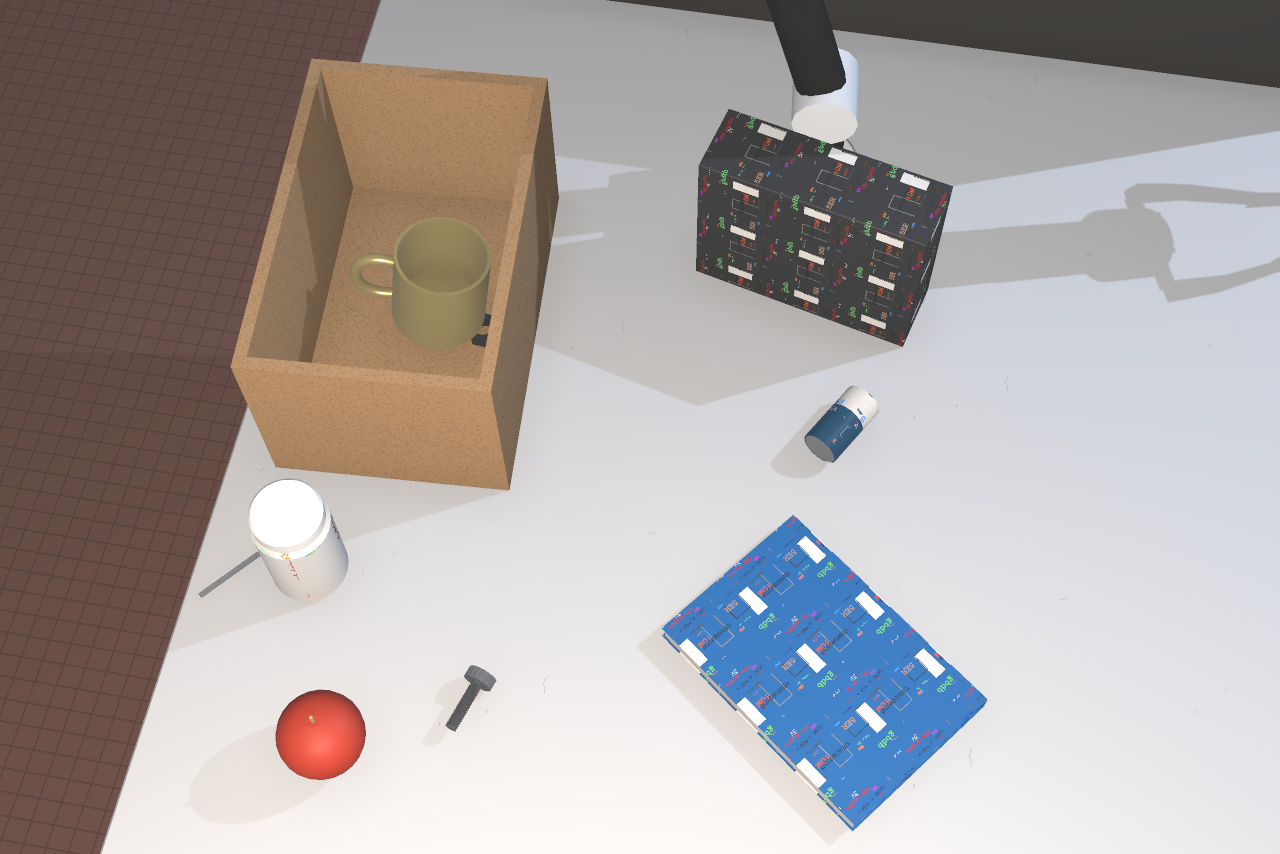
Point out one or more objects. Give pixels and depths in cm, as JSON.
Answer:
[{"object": "book", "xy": [823, 670], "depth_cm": 134.9}, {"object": "battery", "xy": [841, 424], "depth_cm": 143.4}]

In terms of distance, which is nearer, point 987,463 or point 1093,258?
point 987,463

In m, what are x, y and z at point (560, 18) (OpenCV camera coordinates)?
(-0.078, -0.399, 1.685)

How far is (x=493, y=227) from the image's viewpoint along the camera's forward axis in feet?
5.141

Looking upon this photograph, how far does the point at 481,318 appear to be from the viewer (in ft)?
4.874

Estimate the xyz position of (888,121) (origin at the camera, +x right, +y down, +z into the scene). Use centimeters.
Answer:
(23.3, -28.7, 162.0)

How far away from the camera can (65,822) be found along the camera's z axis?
6.995 feet

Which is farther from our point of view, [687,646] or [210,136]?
[210,136]

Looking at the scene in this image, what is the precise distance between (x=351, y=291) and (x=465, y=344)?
0.118 meters

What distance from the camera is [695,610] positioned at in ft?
4.509

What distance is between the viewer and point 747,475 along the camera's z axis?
1.449 m

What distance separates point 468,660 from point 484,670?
1.30 inches

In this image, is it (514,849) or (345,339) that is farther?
(345,339)

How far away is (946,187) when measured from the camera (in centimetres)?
139.1

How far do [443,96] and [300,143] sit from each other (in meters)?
0.130

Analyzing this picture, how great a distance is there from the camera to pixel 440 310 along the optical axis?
1.433 m

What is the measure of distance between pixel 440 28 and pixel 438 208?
8.47 inches

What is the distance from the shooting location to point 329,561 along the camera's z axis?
4.457 feet
